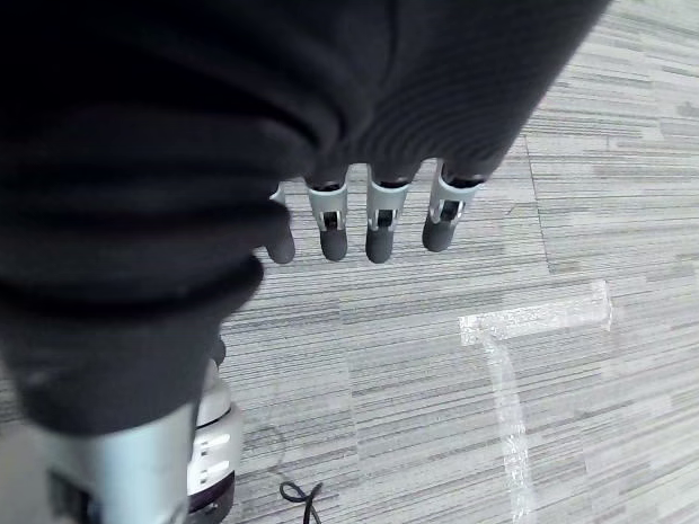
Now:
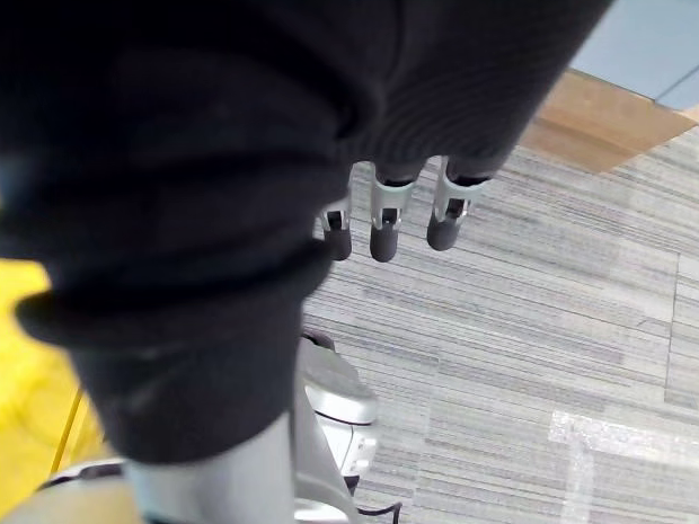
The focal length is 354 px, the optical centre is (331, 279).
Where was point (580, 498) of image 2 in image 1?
[506, 386]
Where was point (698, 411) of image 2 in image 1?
[581, 271]
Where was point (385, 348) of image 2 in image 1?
[282, 321]
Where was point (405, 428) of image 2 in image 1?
[329, 391]
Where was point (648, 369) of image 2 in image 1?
[528, 249]
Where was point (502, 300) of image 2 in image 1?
hidden
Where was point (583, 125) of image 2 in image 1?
hidden
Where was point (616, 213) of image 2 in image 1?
hidden
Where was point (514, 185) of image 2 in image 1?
hidden
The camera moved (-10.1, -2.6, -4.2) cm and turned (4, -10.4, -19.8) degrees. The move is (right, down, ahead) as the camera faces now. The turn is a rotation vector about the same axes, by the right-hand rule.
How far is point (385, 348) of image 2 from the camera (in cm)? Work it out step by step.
In image 1: (282, 321)
Lens distortion: small
Corrected for the turn = (282, 321) rotated by (-4, 10.4, 19.8) degrees = (330, 337)
Shift in x = 330 - 385 = -55 px
Pixels from centre = 330 - 331 = -1 px
Depth = (focal length · move right - pixels from centre · move ahead) / shift = (354 · (-10.1) - (-1) · (-4.2)) / (-55) = (-3575.4 - 4.2) / (-55) = -3579.6 / (-55) = 65.1 cm
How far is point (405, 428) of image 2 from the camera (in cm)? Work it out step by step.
In image 1: (329, 391)
Lens distortion: small
Corrected for the turn = (329, 391) rotated by (-4, 10.4, 19.8) degrees = (350, 423)
Shift in x = 350 - 405 = -55 px
Pixels from centre = 350 - 331 = 19 px
Depth = (focal length · move right - pixels from centre · move ahead) / shift = (354 · (-10.1) - 19 · (-4.2)) / (-55) = (-3575.4 - (-79.8)) / (-55) = -3495.6 / (-55) = 63.6 cm
